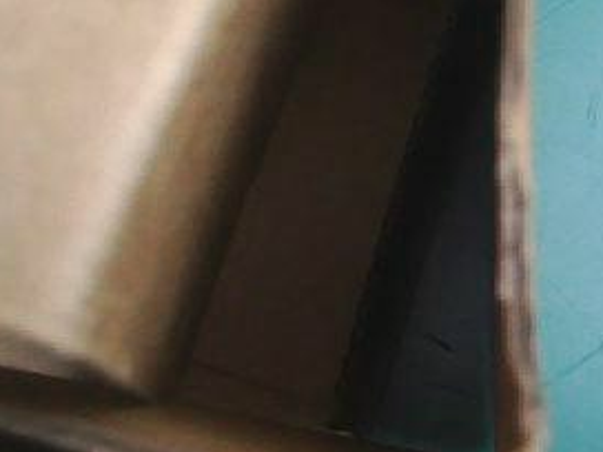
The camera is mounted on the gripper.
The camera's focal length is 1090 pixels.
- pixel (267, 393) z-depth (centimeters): 25.1
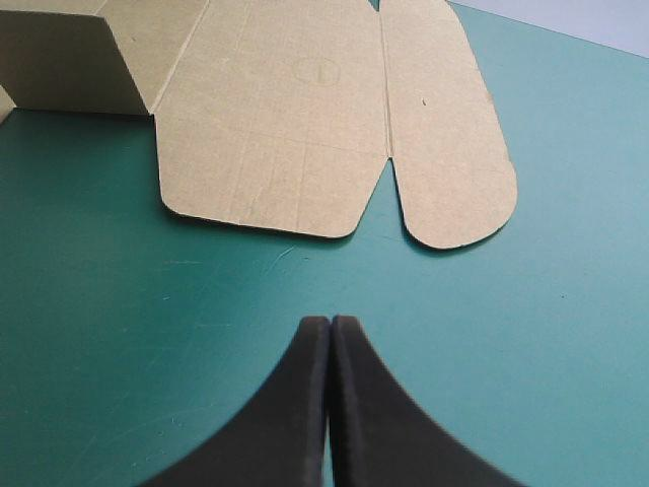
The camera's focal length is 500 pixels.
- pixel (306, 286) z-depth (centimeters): 29.1
